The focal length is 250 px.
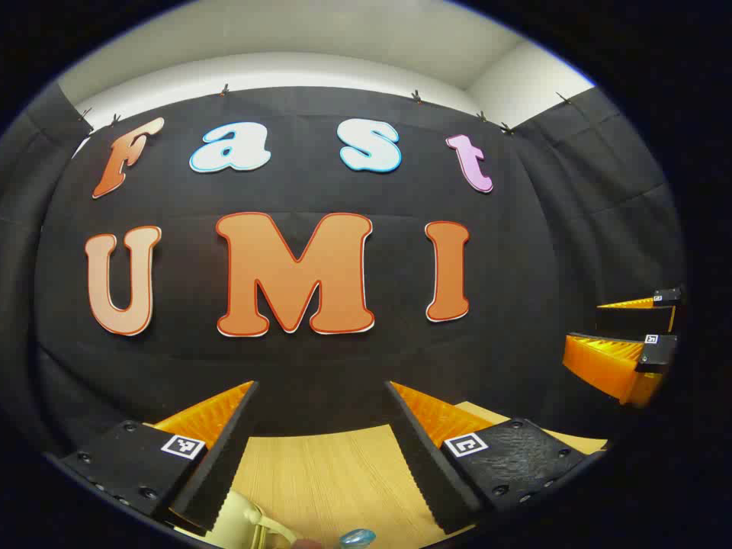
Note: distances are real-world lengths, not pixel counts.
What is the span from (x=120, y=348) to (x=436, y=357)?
2.847 feet

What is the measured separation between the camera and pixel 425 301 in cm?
62.1

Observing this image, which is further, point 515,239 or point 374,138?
point 515,239

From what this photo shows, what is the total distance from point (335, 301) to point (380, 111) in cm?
71.1

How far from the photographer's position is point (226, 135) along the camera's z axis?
52.9cm

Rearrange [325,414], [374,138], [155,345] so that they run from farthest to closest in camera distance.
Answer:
[374,138] > [325,414] > [155,345]

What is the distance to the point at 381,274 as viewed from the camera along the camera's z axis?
1.946 ft

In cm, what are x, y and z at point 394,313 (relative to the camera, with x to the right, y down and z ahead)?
(7.3, 10.8, 59.9)

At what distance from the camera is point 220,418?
84 mm

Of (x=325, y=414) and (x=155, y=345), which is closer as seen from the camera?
(x=155, y=345)

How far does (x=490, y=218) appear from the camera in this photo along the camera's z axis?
0.71 meters

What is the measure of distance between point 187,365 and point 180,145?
720 millimetres

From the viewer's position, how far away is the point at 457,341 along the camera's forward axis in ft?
2.11

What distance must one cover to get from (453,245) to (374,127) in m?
0.48

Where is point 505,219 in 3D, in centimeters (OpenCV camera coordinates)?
(49.1, -21.2, 72.6)

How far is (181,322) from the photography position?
434 mm

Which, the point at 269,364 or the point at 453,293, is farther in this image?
the point at 453,293

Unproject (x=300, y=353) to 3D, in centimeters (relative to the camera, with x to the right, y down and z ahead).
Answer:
(-14.4, 20.7, 51.9)

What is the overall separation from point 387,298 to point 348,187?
13.13 inches

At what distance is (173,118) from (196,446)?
99.5 cm

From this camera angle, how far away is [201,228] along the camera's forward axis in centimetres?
46.5

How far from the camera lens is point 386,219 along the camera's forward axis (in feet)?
1.99

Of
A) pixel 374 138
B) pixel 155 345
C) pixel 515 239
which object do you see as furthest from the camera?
pixel 515 239
